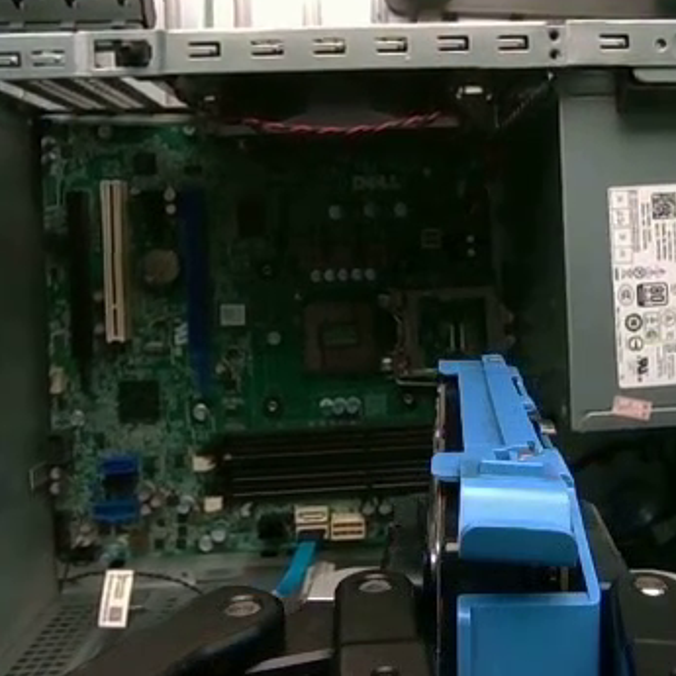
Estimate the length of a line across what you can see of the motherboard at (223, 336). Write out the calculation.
Actual size ≈ 24.5 cm
Edge pixels: (50, 341), (506, 330)
Apparent size = √((506 − 50)² + (341 − 330)²) = 456 px
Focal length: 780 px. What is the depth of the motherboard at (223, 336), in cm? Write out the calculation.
Depth = focal length × actual size ÷ apparent size = 780 × 24.5 ÷ 456 = 41.9 cm
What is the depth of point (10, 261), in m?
0.384
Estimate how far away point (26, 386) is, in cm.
39.6
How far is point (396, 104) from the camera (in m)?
0.291
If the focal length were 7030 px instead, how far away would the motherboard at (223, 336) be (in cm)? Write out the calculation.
Depth = focal length × actual size ÷ apparent size = 7030 × 24.5 ÷ 456 = 377.7 cm
